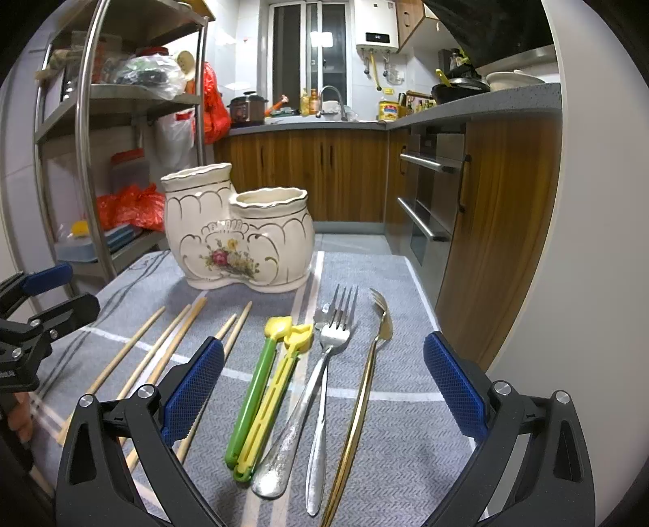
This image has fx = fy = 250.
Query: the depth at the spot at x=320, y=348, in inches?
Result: That's 7.7 in.
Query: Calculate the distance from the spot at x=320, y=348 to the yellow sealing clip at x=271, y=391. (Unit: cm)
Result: The distance is about 5.7 cm.
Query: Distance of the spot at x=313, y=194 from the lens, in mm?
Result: About 1657 mm from the camera.
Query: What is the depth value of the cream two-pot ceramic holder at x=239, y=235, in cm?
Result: 23.0 cm, roughly.
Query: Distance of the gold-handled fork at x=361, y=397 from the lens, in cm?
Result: The depth is 14.9 cm.
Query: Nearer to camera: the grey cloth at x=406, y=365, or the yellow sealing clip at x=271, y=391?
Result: It's the yellow sealing clip.
